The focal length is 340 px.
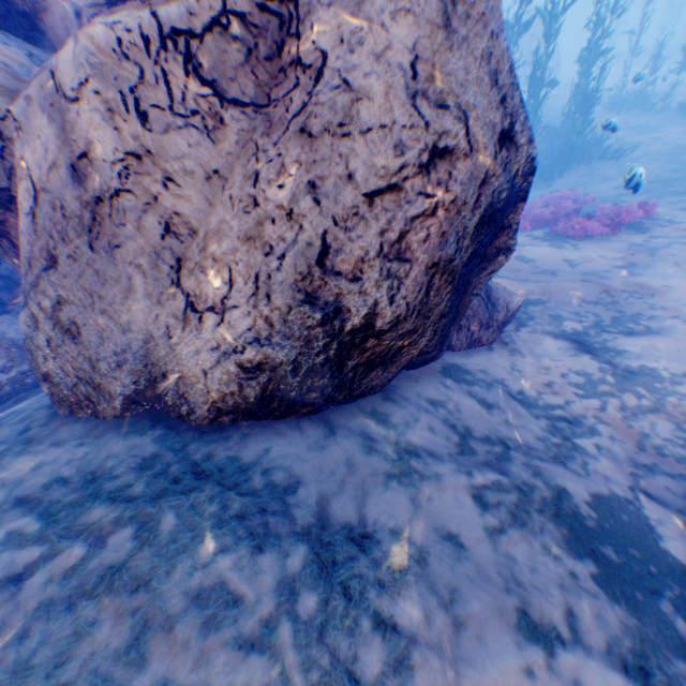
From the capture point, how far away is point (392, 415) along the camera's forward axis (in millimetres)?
3162

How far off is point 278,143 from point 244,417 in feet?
6.72

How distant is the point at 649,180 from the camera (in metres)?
11.2

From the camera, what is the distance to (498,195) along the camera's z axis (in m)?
2.64

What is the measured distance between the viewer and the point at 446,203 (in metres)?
2.35

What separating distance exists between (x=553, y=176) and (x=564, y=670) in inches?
644

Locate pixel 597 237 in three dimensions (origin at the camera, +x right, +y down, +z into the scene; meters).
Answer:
(5.85, -2.43, 7.89)

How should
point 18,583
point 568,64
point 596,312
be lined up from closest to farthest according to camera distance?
point 18,583 → point 596,312 → point 568,64

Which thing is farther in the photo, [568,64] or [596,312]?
[568,64]

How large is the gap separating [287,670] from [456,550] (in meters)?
1.23

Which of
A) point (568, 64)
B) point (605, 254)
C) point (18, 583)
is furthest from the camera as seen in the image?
point (568, 64)

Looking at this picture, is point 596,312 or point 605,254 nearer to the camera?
point 596,312

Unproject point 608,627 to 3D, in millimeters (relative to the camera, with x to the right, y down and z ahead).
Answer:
(1728, 1854, 2234)

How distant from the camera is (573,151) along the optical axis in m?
12.9

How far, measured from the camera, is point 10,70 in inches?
118

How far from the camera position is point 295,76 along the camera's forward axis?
233 centimetres

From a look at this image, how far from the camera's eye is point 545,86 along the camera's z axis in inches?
485

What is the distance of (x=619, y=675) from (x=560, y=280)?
609cm

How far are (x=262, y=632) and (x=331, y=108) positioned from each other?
307 centimetres

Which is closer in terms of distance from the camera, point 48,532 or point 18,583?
point 18,583

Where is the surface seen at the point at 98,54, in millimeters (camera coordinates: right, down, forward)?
(-1573, -1855, 2203)

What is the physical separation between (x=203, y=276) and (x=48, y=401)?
8.04 feet

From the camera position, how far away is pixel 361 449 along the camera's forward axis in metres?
2.76
